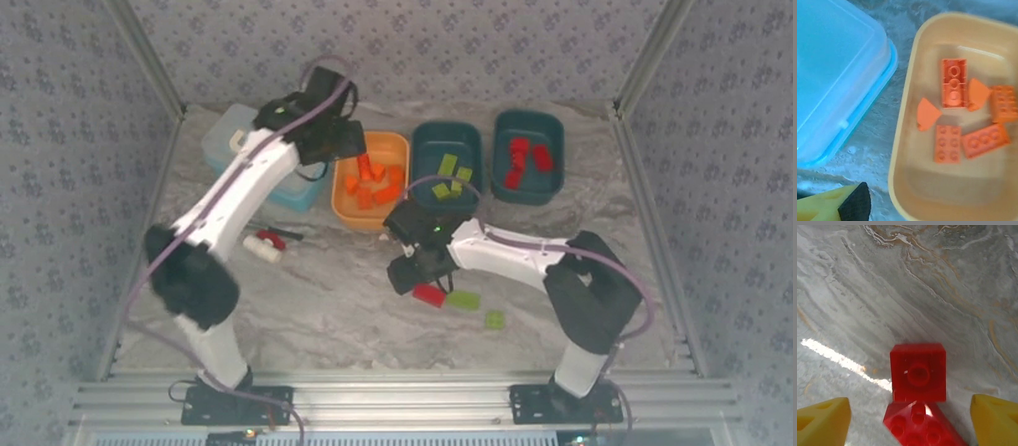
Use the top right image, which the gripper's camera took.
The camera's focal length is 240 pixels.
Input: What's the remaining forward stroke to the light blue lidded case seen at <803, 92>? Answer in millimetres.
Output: I'd say 102 mm.
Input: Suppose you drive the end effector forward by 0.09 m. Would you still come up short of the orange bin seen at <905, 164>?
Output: Yes
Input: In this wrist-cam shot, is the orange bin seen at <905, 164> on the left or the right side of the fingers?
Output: I'd say left.
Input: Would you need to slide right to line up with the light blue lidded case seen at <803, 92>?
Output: No
